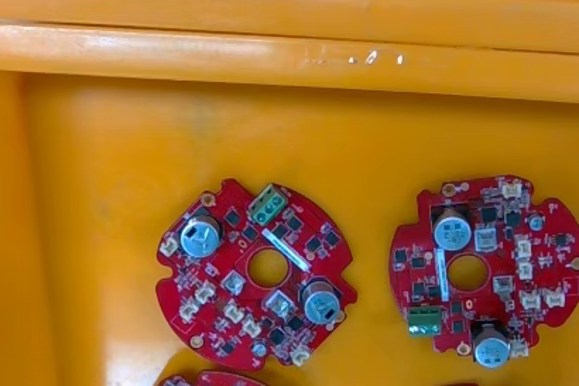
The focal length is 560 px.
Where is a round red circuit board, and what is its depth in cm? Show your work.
Pixel: (528, 265)
Edge pixels: (435, 347), (531, 196)
Apparent size = √((531 - 435)² + (347 - 196)²) = 179 px
Actual size ≈ 8.9 cm
Depth = focal length · actual size / apparent size = 560 · 8.9 / 179 = 27.8 cm
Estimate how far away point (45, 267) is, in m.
0.269
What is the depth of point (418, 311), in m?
0.266
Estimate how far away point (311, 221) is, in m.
0.258
